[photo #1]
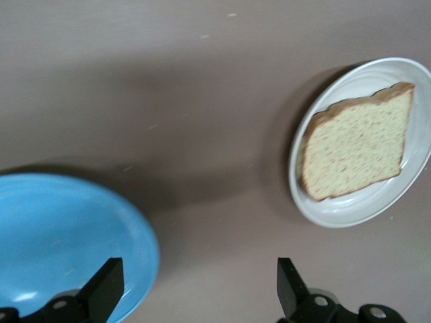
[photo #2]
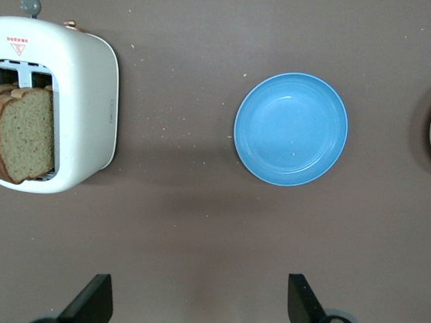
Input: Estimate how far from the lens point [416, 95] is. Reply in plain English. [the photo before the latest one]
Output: It's roughly 30.4 cm from the lens.
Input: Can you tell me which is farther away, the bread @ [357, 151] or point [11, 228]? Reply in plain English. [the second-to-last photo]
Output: The bread @ [357, 151] is further.
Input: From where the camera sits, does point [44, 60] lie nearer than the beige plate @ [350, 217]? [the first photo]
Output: yep
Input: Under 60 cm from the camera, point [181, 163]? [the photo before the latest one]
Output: yep
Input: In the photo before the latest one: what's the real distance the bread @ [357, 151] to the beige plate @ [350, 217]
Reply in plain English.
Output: Somewhere around 9.3 cm.
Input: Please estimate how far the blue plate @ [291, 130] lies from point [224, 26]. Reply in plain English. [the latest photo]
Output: About 21.2 cm, straight-line.
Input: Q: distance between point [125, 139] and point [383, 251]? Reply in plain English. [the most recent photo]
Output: Looks like 56.0 cm.
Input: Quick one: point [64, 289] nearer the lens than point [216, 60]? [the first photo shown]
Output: nope
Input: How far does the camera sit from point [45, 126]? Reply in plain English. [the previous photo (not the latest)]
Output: 21.1 cm from the camera.
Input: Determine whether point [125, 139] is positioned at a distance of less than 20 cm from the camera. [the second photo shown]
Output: nope
